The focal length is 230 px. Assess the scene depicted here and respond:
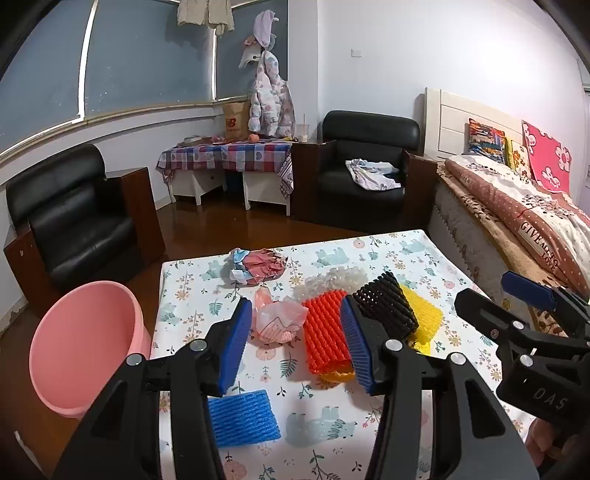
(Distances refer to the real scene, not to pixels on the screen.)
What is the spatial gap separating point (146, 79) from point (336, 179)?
1.822 m

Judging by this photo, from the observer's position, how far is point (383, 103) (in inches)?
60.89

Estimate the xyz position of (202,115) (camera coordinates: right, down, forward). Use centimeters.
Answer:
(-100.4, -137.5, 202.0)

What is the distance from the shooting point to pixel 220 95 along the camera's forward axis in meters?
2.047

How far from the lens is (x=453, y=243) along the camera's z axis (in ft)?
2.703

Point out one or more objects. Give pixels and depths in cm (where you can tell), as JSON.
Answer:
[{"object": "orange foam net", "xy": [324, 332]}, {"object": "blue net", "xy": [241, 419]}, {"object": "checked side table", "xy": [228, 155], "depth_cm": 152.9}, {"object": "bed", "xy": [516, 207]}, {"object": "black net", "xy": [387, 308]}, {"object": "crumpled red-and-blue wrapper", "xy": [256, 266], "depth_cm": 31.5}]

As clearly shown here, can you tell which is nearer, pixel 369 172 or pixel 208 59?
pixel 369 172

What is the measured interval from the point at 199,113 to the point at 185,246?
5.148 feet

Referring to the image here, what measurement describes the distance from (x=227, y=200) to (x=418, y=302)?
195.3cm

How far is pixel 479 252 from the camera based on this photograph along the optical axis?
575mm

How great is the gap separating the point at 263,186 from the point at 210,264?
135.7 centimetres

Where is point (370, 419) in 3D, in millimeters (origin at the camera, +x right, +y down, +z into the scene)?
(70, 165, 158)

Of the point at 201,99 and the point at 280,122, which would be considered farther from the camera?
the point at 201,99

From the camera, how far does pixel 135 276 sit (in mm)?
1028

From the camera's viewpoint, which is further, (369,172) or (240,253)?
(369,172)

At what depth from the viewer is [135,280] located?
100.2 cm

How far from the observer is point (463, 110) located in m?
1.198

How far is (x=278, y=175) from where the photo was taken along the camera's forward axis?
1530 millimetres
